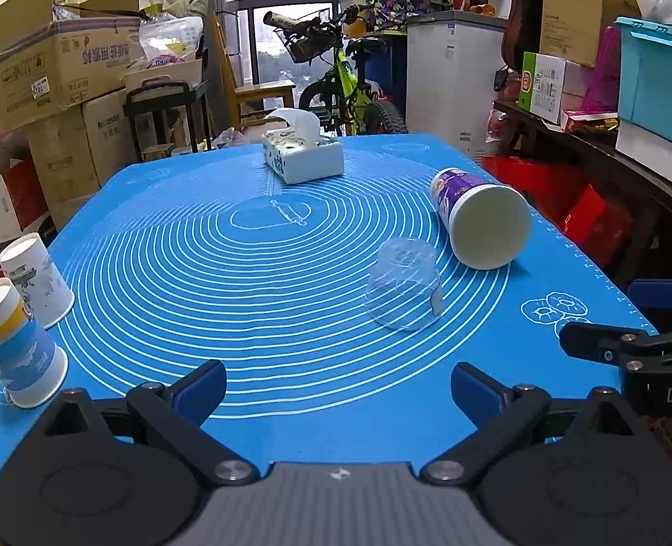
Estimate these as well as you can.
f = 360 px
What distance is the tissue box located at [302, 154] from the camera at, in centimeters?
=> 47.7 cm
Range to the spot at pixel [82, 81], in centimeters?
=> 63.0 cm
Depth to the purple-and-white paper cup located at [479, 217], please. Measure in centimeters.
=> 29.2 cm
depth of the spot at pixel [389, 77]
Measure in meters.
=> 1.979 m
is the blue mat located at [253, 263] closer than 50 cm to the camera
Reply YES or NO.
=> YES
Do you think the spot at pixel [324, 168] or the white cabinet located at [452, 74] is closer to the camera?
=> The spot at pixel [324, 168]
